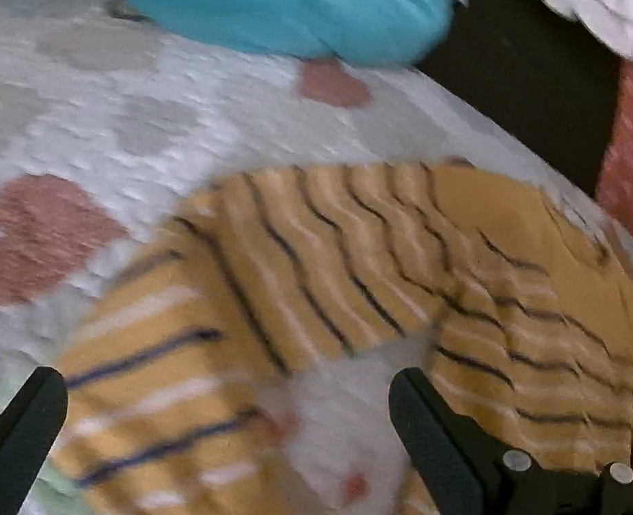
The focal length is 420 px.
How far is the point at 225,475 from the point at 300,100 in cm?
30.3

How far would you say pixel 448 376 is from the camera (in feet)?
0.830

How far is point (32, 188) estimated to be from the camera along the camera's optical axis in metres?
0.205

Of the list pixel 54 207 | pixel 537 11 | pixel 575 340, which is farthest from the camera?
pixel 537 11

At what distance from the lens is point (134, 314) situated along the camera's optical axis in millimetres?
169

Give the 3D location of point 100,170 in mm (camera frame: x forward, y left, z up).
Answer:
(232, 131, 54)

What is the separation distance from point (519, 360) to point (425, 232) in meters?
0.120

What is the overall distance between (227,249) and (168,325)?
0.077 m

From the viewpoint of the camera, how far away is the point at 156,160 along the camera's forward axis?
0.254m

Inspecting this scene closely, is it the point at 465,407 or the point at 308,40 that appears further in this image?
the point at 308,40

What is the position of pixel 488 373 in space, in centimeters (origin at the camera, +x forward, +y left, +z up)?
(25.6, -11.6, -7.4)

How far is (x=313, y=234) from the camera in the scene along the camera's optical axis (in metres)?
0.273

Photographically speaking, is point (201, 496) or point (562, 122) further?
point (562, 122)

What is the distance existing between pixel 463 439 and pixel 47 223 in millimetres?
223

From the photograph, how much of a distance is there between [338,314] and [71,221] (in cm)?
16.3

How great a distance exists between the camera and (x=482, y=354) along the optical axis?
0.870ft

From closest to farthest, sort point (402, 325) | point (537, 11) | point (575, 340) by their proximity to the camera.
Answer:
1. point (402, 325)
2. point (575, 340)
3. point (537, 11)

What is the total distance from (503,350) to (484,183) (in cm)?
18.2

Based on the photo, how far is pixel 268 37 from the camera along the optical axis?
1.138ft

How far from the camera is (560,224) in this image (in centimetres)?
41.5

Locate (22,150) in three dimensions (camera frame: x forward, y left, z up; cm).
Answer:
(21.3, 18.1, 6.8)

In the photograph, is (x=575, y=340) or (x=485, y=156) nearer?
(x=575, y=340)

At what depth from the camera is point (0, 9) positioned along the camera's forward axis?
26.7 cm
